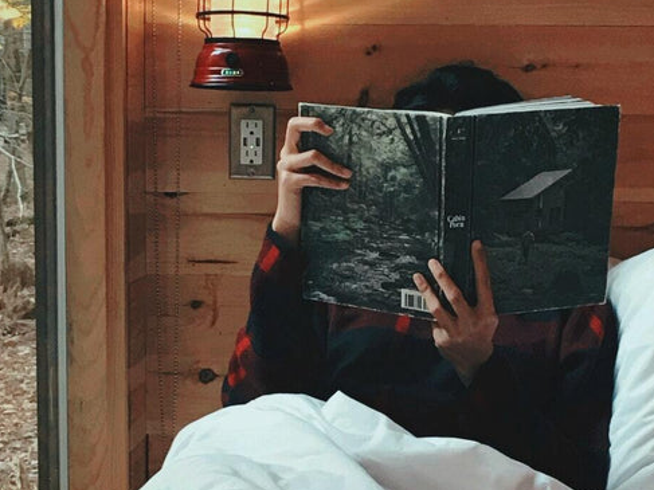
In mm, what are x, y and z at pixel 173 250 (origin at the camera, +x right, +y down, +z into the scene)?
(-244, 9, 1842)

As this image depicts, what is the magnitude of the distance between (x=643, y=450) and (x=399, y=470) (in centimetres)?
34

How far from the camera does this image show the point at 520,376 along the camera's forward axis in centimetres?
149

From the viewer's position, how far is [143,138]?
5.96 ft

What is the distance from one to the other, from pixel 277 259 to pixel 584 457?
457 millimetres

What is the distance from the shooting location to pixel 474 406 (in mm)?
1417

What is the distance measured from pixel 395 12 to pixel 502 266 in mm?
614

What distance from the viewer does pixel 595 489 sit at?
4.52 ft

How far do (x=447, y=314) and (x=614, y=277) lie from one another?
13.7 inches

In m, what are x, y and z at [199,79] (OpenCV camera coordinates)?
(-0.19, -0.24, 1.68)

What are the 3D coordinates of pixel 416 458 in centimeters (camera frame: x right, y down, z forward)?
(9, 22, 115)

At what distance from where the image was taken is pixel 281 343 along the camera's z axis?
1487mm

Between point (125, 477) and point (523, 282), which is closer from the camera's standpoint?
point (523, 282)

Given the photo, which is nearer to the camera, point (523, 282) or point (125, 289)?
point (523, 282)

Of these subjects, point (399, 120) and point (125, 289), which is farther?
point (125, 289)

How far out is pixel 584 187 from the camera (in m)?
1.24

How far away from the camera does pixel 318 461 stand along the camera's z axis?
3.64 ft

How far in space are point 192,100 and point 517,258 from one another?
733 millimetres

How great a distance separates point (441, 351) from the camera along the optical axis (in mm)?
1381

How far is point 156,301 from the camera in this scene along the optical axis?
1861mm

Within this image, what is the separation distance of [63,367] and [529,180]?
892mm
